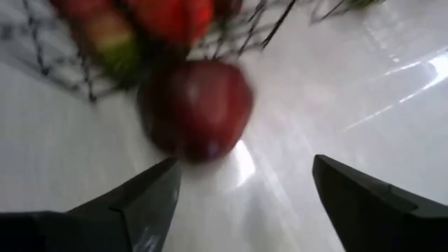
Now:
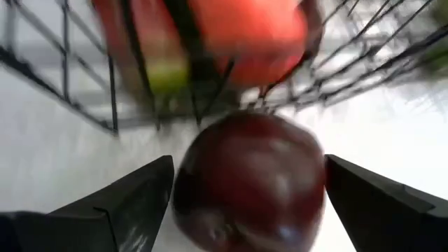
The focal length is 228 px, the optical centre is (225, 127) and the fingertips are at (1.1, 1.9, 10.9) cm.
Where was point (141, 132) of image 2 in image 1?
[115, 99]
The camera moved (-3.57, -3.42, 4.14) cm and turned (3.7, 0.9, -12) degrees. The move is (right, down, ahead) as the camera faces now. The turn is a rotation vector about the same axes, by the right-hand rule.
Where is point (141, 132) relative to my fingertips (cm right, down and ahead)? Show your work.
Same point in image 1: (115, 99)
Lens distortion: small
With the camera's turn undone = (115, 99) rotated by (-3.7, -0.9, 12) degrees = (118, 91)
Shift in y = 91 - 132 = -41 px
Pixels from centre = 91 - 127 = -36 px
Depth = (focal length * move down - pixels from centre * move ahead) / shift = (228 * (-3.42) - (-36) * 4.14) / (-41) = (-779.76 - (-149.04)) / (-41) = -630.72 / (-41) = 15.4 cm
Right of the camera = (x - centre x) * depth / focal length = (141 - 225) * 15.4 / 228 = -5.7 cm
Down from the camera = (y - centre y) * depth / focal length = (132 - 127) * 15.4 / 228 = 0.3 cm
Offset = (right, down, depth) - fingertips = (-5.7, 0.3, 15.4) - (1.1, 1.9, 10.9) = (-6.8, -1.6, 4.5) cm
Would the fingertips close on that exact spot? no
